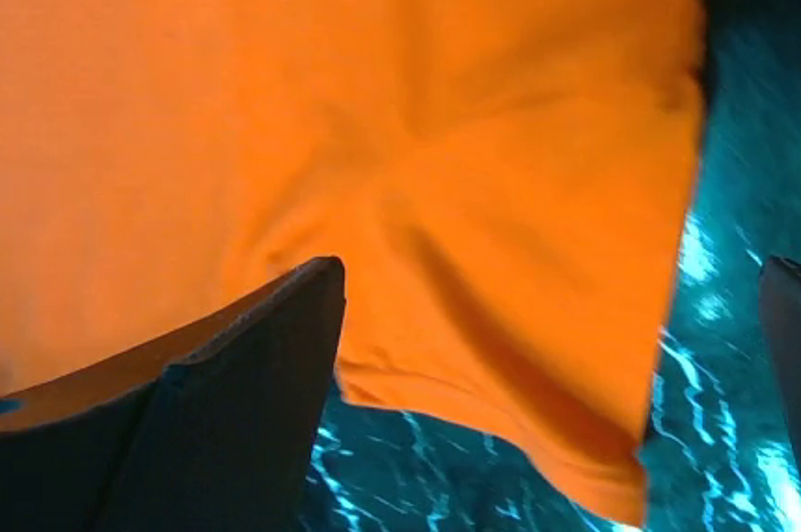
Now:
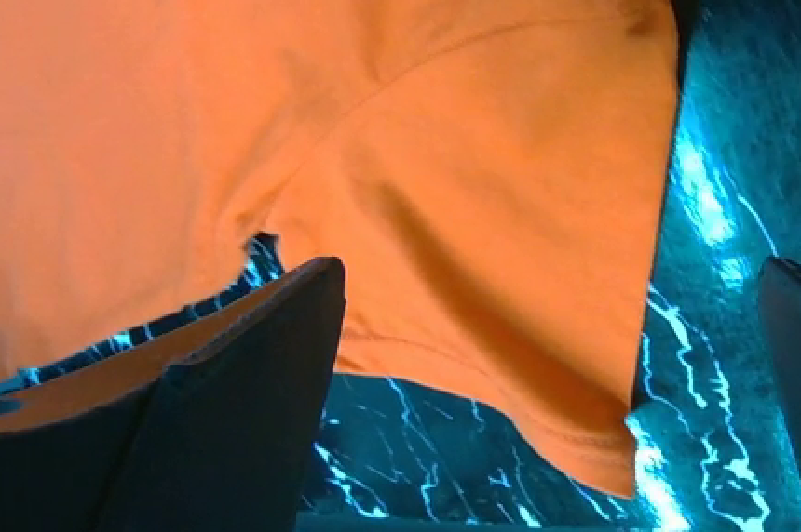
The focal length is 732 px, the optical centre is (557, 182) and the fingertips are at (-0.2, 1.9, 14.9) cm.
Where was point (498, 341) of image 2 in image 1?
[517, 378]
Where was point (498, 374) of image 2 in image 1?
[515, 409]
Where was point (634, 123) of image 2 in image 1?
[657, 184]
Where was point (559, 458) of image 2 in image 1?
[571, 489]
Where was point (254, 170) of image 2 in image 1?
[288, 212]
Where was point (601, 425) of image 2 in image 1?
[612, 458]
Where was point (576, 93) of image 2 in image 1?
[606, 156]
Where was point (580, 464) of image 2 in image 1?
[590, 494]
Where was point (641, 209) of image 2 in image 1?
[659, 259]
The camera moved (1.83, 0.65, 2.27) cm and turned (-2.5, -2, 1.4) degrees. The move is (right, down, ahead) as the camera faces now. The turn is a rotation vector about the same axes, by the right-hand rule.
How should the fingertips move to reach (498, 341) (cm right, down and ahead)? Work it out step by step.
Same point in image 1: (517, 378)
Lens distortion: small
Corrected for the turn = (517, 378) rotated by (2.5, 2, -1.4) degrees = (547, 345)
Shift in x = 547 - 498 = 49 px
Pixels from centre = 547 - 557 = -10 px
Depth = (focal length * move right - pixels from centre * move ahead) / shift = (732 * 1.83 - (-10) * 2.27) / 49 = (1339.56 - (-22.7)) / 49 = 1362.26 / 49 = 27.8 cm
Right of the camera = (x - centre x) * depth / focal length = (498 - 557) * 27.8 / 732 = -2.2 cm
Down from the camera = (y - centre y) * depth / focal length = (341 - 182) * 27.8 / 732 = 6.0 cm
Offset = (right, down, depth) - fingertips = (-2.2, 6.0, 27.8) - (-0.2, 1.9, 14.9) = (-2.0, 4.1, 12.9) cm
Is that point where the fingertips would close? no
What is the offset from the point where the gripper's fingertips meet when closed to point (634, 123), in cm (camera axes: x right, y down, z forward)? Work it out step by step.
Same point in image 1: (657, 184)
Lens distortion: small
Corrected for the turn = (657, 184) rotated by (2.5, 2, -1.4) degrees = (683, 149)
Shift in x = 683 - 634 = 49 px
Pixels from centre = 683 - 557 = 126 px
Depth = (focal length * move right - pixels from centre * move ahead) / shift = (732 * 1.83 - 126 * 2.27) / 49 = (1339.56 - 286.02) / 49 = 1053.54 / 49 = 21.5 cm
Right of the camera = (x - centre x) * depth / focal length = (634 - 557) * 21.5 / 732 = 2.3 cm
Down from the camera = (y - centre y) * depth / focal length = (123 - 182) * 21.5 / 732 = -1.7 cm
Offset = (right, down, depth) - fingertips = (2.3, -1.7, 21.5) - (-0.2, 1.9, 14.9) = (2.5, -3.6, 6.6) cm
Is that point where the fingertips would close? no
